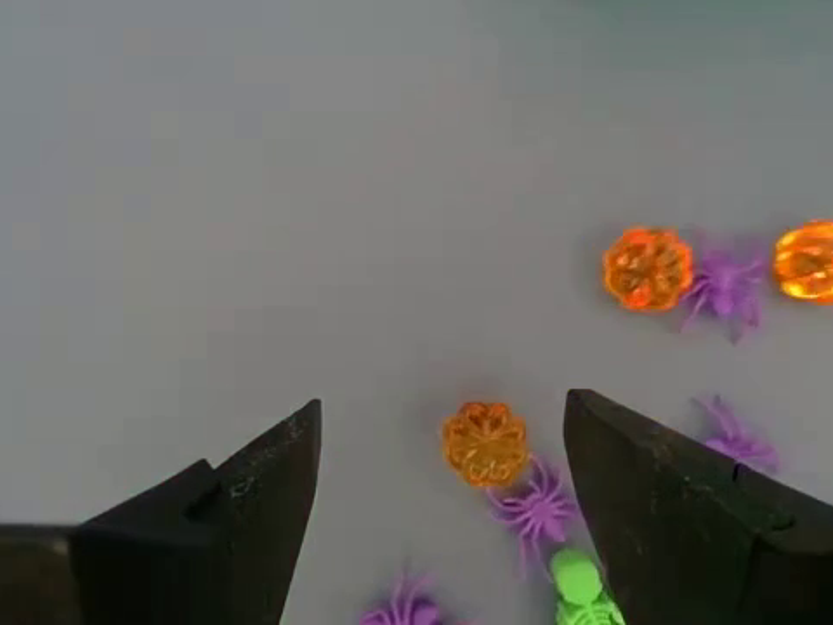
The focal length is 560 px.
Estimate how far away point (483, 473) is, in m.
0.15
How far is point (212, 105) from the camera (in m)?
0.16
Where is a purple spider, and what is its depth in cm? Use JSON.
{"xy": [537, 511], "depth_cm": 15.5}
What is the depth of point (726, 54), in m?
0.16
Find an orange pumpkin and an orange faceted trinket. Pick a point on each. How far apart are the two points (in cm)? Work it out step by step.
Orange pumpkin: pixel (648, 259), depth ≈ 15.2 cm
Orange faceted trinket: pixel (483, 431), depth ≈ 14.9 cm
Gap in the image plane ≈ 6.5 cm
Depth gap = 15.2 − 14.9 = 0.3 cm
Straight-line distance = √(gap in the image plane² + depth gap²) = √(6.5² + 0.3²) = 6.5 cm
